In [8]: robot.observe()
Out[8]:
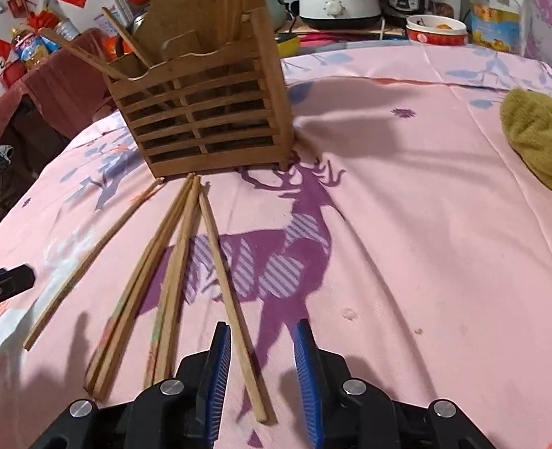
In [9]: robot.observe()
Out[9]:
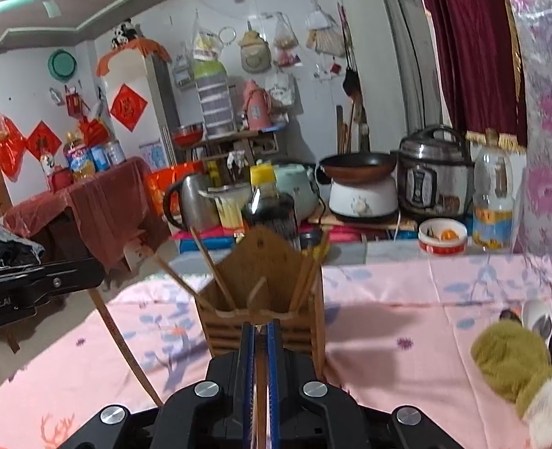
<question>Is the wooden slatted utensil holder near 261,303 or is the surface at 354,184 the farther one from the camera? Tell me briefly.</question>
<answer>The farther one is the surface at 354,184.</answer>
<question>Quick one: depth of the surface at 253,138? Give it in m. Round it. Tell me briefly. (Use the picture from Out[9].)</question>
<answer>Around 2.18 m.</answer>
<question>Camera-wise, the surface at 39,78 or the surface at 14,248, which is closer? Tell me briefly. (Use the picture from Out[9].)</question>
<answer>I'd say the surface at 14,248.</answer>
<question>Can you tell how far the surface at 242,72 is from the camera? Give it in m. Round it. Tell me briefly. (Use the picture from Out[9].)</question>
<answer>The depth is 2.27 m.</answer>
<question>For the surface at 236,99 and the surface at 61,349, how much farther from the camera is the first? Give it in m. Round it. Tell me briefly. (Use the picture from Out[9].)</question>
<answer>1.85 m, approximately.</answer>
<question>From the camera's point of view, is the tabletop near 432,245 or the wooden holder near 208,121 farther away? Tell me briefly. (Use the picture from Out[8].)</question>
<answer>The farther one is the wooden holder.</answer>
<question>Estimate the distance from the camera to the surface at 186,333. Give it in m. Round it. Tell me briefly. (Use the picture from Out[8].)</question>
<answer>Maybe 0.16 m.</answer>
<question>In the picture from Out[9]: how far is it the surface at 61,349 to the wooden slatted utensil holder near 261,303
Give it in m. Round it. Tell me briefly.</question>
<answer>Looks like 0.46 m.</answer>
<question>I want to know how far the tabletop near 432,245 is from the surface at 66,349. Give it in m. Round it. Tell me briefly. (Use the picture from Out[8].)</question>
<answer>Roughly 0.26 m in a straight line.</answer>
